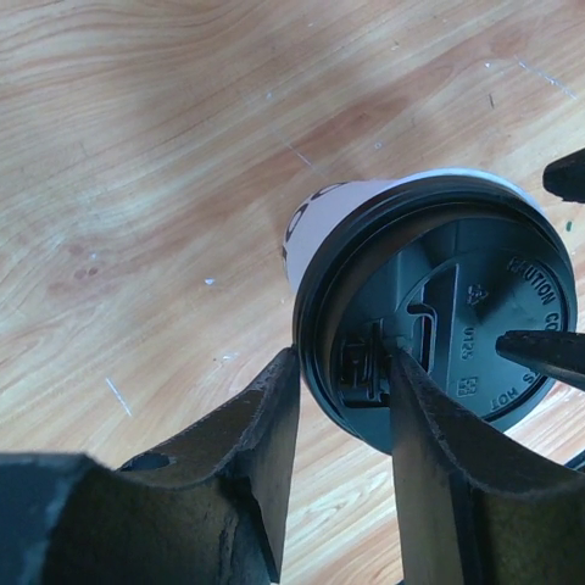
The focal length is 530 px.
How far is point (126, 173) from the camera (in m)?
0.226
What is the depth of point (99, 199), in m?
0.226
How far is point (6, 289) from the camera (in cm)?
22.4
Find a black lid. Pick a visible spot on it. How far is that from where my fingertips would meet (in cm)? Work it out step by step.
Where the fingertips would meet: at (344, 359), depth ≈ 14.9 cm
Black lid: at (438, 271), depth ≈ 14.5 cm
Ahead = object depth - fingertip depth = 14.5 - 14.9 = -0.4 cm
Right of the fingertips ≈ 2.6 cm
Down from the fingertips ≈ -2.5 cm
Total distance = √(ahead² + right² + down²) = √((-0.4)² + 2.6² + (-2.5)²) = 3.6 cm
